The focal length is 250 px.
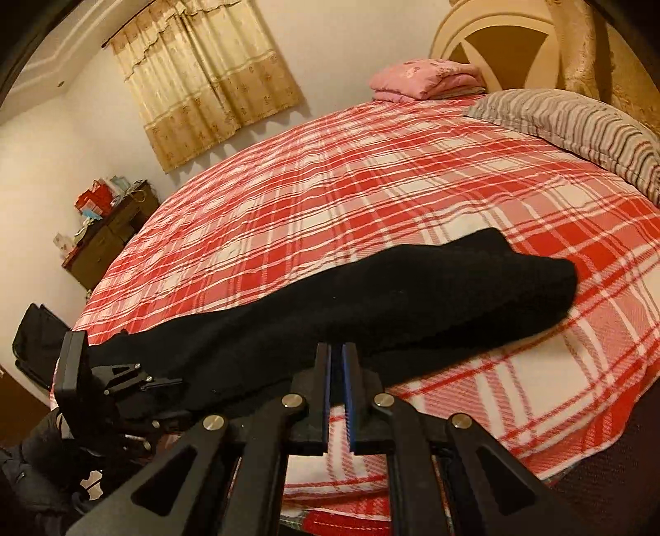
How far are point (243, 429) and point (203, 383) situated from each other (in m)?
0.21

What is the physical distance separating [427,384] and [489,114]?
0.76 m

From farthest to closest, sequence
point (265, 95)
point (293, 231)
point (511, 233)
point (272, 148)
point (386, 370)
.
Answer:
point (265, 95) > point (272, 148) > point (293, 231) > point (511, 233) > point (386, 370)

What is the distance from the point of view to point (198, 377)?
0.806 feet

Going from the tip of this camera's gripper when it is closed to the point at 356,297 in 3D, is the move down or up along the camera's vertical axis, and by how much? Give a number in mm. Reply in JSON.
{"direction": "up", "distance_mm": 27}

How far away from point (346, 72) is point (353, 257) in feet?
7.54

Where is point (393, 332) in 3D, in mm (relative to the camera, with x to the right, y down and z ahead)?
(40, 32, 162)

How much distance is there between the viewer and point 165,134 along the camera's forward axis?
1777 millimetres

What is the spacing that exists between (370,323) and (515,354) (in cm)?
10.0

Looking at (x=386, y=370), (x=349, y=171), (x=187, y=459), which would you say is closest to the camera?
(x=187, y=459)

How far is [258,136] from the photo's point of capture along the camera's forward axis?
2.04 meters

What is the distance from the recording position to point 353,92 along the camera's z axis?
1798mm

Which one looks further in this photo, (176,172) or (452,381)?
(176,172)

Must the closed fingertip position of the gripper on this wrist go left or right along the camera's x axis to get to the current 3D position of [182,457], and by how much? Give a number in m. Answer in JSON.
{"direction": "left", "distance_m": 0.048}

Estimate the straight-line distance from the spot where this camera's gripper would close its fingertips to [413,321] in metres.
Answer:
0.06

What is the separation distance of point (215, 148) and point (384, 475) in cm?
270.0

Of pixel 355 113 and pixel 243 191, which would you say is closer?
pixel 243 191

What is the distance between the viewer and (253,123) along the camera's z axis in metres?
1.94

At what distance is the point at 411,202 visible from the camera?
326 mm

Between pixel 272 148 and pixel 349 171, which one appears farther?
pixel 272 148

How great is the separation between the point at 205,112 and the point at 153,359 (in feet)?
7.85

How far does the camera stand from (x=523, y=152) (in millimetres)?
339

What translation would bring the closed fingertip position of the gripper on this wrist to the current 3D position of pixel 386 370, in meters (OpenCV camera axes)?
(0.034, 0.019, 0.023)

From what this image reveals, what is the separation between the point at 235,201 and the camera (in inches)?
24.59

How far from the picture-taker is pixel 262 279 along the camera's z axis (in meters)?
0.33

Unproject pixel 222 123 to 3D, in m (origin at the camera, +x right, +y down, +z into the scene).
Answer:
(-0.991, -1.450, 1.800)

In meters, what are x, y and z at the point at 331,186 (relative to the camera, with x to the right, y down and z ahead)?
(-0.001, -0.192, 0.473)
